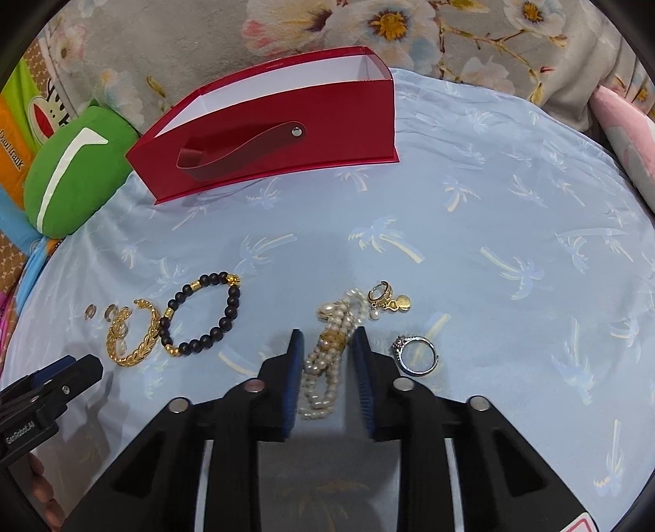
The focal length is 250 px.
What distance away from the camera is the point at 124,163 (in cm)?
39.3

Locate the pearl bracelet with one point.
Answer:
(328, 352)

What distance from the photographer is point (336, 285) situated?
155mm

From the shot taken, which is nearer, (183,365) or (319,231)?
(183,365)

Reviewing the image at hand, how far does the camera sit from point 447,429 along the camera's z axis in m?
0.063

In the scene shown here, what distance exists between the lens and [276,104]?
7.55 inches

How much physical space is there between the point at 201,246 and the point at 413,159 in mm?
230

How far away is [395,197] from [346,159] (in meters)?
0.082

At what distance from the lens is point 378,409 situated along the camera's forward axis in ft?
0.230

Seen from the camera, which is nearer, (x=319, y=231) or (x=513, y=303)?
(x=513, y=303)

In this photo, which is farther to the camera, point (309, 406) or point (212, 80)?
point (212, 80)

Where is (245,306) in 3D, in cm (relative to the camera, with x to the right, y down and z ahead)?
(-5.3, 2.0, 15.4)

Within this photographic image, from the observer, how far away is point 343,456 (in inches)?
3.63

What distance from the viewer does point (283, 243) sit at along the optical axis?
0.611 ft

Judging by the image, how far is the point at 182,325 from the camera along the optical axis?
0.496ft

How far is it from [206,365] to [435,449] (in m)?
0.128

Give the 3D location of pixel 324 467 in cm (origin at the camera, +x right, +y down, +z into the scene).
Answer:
(-0.2, 8.6, 9.0)

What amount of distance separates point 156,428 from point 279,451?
65 millimetres
